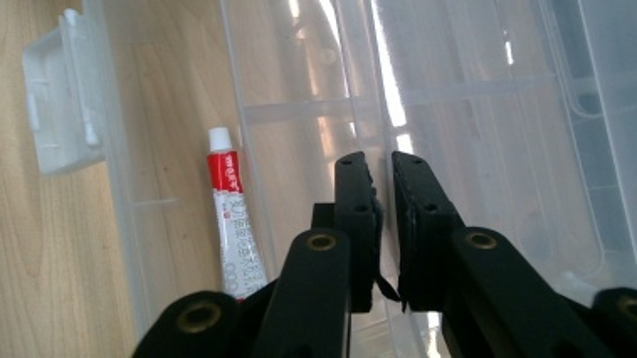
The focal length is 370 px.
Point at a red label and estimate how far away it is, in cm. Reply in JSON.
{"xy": [222, 160], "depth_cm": 24.5}
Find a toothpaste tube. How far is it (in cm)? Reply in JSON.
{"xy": [242, 268], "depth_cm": 24.5}
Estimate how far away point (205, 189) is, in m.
0.260
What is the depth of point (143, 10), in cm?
26.3
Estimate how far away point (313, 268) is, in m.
0.067
